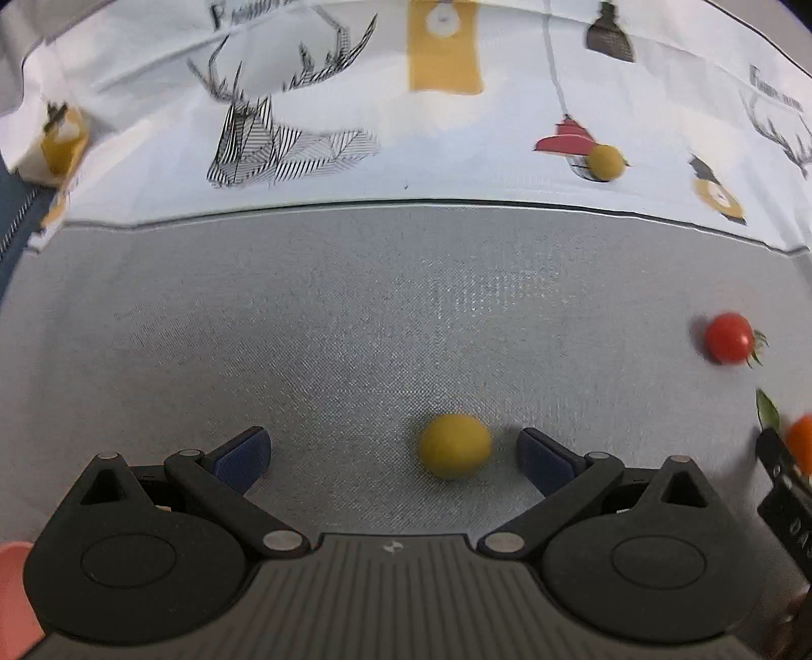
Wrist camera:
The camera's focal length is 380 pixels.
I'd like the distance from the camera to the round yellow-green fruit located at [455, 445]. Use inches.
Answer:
5.2
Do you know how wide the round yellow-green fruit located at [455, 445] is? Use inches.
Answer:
1.1
